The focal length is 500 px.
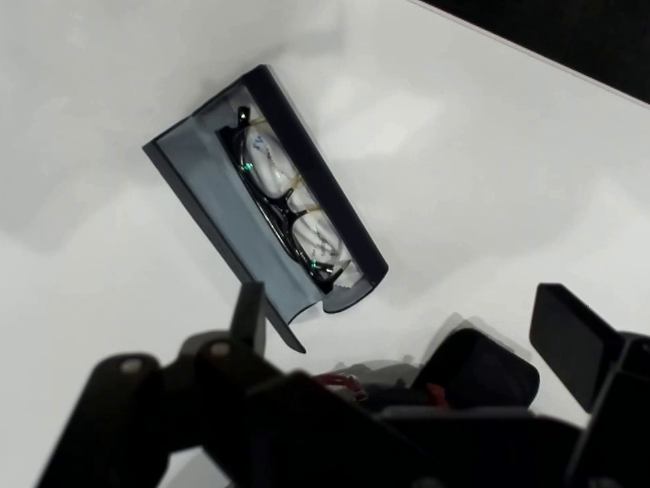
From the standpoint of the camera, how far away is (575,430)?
0.305 ft

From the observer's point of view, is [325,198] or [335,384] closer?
[325,198]

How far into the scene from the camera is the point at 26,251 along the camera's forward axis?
335mm

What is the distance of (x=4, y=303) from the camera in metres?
0.344

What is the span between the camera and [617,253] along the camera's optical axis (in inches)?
15.73

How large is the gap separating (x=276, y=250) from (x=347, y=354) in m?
0.108

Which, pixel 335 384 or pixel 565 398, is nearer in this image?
pixel 335 384

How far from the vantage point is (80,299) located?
1.152ft

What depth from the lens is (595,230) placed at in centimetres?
39.1

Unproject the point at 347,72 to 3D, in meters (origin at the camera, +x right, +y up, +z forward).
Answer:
(0.015, 0.113, 0.330)

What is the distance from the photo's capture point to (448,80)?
0.342 m

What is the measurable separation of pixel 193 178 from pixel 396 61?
156mm

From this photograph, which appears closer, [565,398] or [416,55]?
[416,55]

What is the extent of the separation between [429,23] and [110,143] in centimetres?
22.3

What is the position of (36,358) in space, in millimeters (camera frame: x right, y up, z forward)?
(-215, -85, 360)

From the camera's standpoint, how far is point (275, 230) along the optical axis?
13.62 inches

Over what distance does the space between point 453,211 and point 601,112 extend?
124 mm

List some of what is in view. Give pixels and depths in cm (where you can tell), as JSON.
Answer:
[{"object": "table", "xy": [36, 304], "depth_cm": 34.8}, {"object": "case", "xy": [231, 217], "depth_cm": 34.3}, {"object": "glasses", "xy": [288, 209]}]
